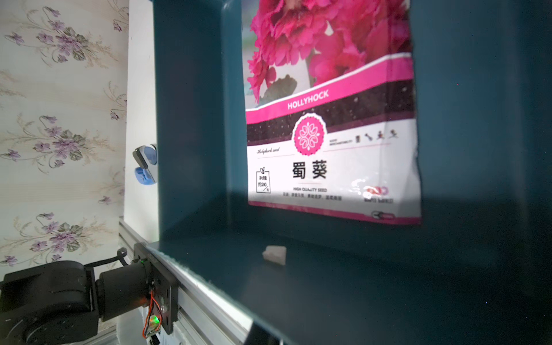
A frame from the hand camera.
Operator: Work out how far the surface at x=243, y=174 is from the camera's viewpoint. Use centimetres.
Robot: 15.6 centimetres
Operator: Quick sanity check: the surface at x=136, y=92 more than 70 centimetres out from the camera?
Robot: no
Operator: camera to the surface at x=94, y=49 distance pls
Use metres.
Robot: 0.499 metres
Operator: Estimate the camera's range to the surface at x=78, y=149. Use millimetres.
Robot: 483 millimetres
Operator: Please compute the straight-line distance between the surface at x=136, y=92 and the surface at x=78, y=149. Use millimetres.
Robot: 225 millimetres
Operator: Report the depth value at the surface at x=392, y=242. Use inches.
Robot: 3.4 inches
